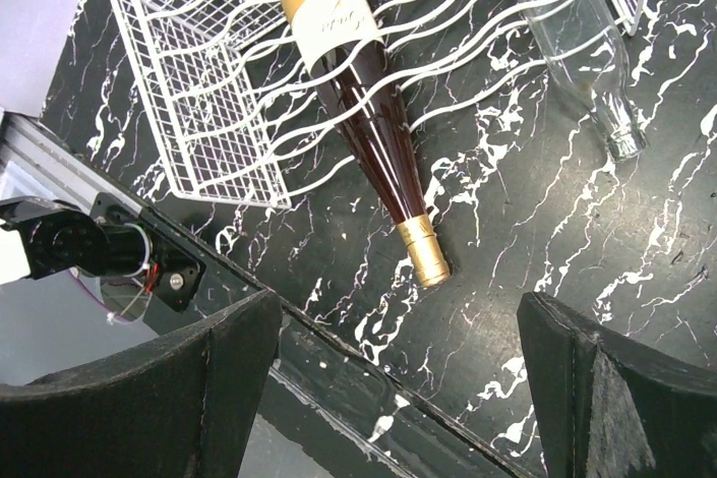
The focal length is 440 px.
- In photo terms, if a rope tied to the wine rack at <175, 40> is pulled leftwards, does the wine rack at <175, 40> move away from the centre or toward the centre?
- Away from the centre
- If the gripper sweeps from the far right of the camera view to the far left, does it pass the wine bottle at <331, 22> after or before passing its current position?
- After
